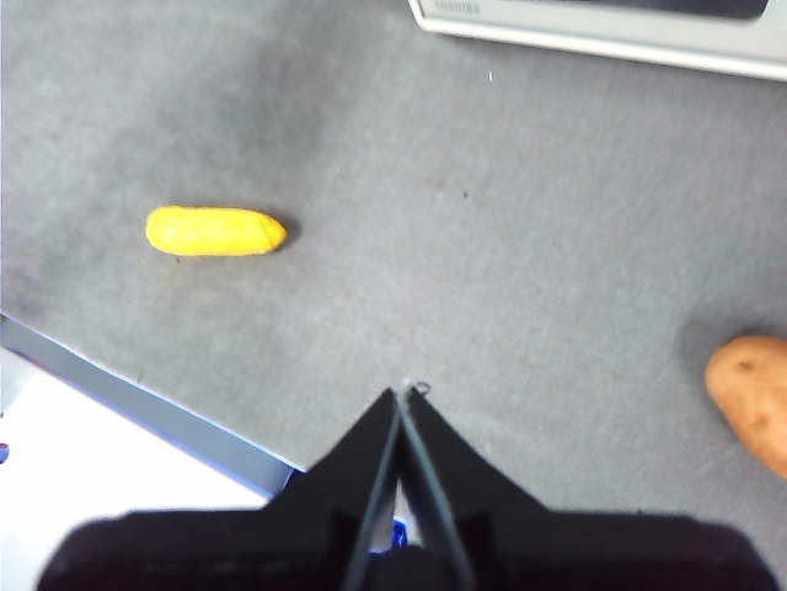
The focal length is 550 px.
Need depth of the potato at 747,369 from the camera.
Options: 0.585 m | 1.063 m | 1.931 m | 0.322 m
0.322 m
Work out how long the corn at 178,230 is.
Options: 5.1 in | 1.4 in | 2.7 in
5.1 in
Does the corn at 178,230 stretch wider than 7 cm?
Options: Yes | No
No
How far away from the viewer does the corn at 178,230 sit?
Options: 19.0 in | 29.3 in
19.0 in
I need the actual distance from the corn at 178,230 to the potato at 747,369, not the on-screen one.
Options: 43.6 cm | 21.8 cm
43.6 cm
